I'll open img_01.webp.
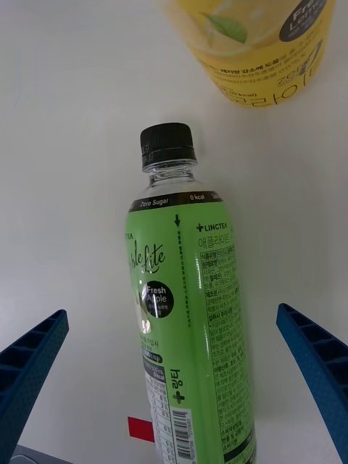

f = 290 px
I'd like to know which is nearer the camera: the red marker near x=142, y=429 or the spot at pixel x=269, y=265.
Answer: The spot at pixel x=269, y=265
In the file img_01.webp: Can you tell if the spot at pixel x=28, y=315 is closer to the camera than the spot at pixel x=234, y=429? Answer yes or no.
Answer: No
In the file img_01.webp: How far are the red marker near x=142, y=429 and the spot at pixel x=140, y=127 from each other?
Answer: 24.8 cm
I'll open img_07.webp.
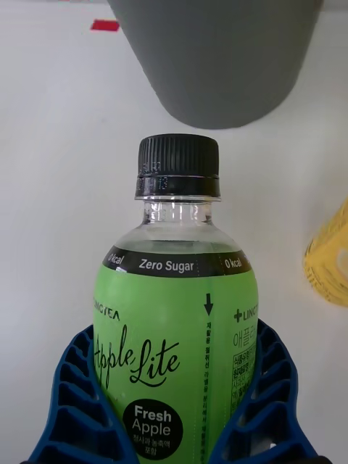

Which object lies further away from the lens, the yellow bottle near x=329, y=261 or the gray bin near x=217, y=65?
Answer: The gray bin
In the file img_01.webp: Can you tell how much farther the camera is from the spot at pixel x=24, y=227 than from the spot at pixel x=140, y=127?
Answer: 5.9 cm
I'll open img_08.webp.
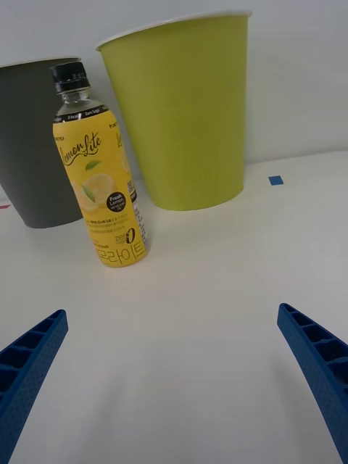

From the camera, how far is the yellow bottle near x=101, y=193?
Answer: 28.2 cm
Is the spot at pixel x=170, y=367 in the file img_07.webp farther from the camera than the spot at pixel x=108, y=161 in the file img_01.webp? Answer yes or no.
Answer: No
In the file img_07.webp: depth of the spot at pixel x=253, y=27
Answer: 17.5 cm
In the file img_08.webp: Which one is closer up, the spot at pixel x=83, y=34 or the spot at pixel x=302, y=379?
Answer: The spot at pixel x=302, y=379
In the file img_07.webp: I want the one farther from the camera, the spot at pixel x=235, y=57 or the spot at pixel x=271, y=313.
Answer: The spot at pixel x=271, y=313
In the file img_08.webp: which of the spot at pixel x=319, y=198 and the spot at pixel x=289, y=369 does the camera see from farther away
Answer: The spot at pixel x=319, y=198
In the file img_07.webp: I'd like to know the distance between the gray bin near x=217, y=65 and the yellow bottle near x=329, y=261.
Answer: 15.6 cm
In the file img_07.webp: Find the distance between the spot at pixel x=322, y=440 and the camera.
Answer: 19.6 cm
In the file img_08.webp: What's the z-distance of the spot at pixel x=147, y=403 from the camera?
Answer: 18.6 cm
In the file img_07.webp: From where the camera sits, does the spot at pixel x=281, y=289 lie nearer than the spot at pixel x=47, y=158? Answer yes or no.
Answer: Yes
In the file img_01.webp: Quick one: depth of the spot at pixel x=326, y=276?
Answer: 17.1 cm
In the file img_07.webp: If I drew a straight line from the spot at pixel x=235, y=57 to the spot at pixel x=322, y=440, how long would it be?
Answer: 27.4 cm
